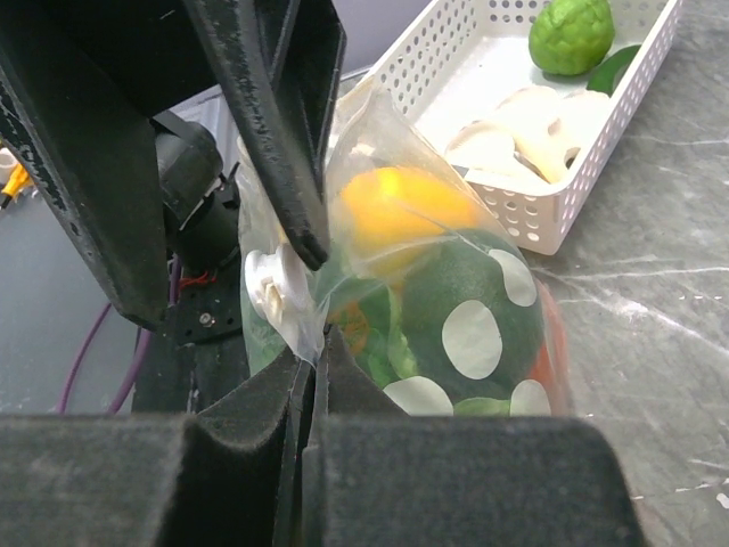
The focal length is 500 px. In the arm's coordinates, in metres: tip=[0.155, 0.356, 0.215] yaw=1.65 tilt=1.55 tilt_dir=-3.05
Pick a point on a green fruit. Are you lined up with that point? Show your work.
Green fruit: pixel (573, 29)
Going straight down, the gripper lands at: (320, 333)
Error right in the image ≈ 0.177 m
Error up in the image ≈ 0.359 m
Image right, in the arm's axes = (cos(yaw), sin(yaw)) = (cos(1.65), sin(1.65)) = (-0.079, 0.997)
Image up, in the arm's axes = (-sin(yaw), cos(yaw)) = (-0.997, -0.079)
Move = error right · image right + error up · image up = 0.177 · (-0.079, 0.997) + 0.359 · (-0.997, -0.079) = (-0.372, 0.148) m
New position = tip + move = (0.155, 0.356) + (-0.372, 0.148) = (-0.217, 0.504) m
Length of the move = √((-0.372)² + 0.148²) = 0.400 m
Lined up (within 0.02 m)? 0.400 ≥ 0.02, so no
